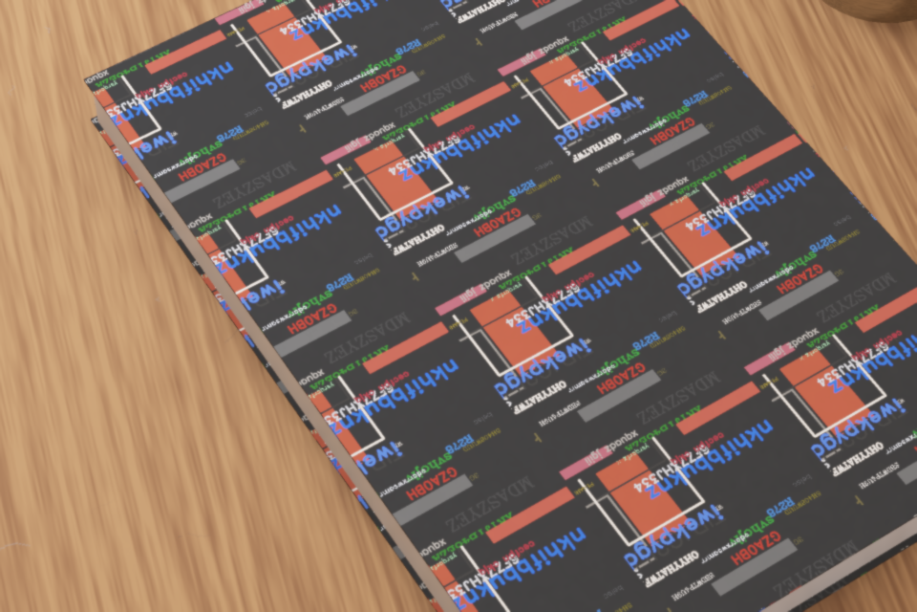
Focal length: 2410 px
Point (382, 258) is at a depth of 26.9 inches.
The distance between the lens and point (650, 472) is 25.5 inches.
Point (483, 304) sits 26.6 inches from the camera.
The camera is separated from point (161, 242) by 28.0 inches.
Point (762, 73) lies at roughly 29.5 inches from the camera.
The scene depth at point (480, 293) is 26.7 inches.
Point (202, 411) appears at a camera distance of 26.7 inches.
A straight line from point (762, 73) to point (483, 304) would be 5.3 inches long.
